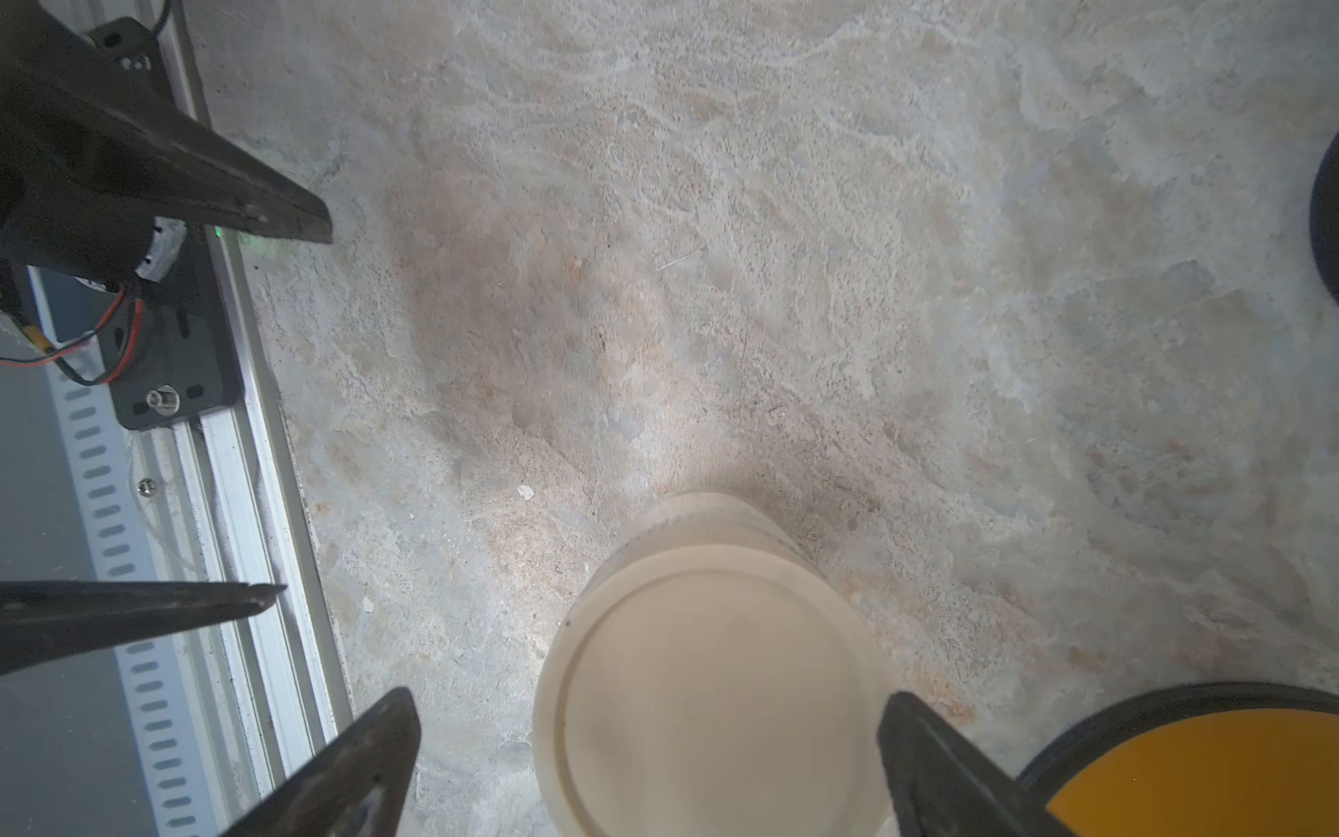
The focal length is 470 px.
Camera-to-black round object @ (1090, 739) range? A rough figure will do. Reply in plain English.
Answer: 22 centimetres from the camera.
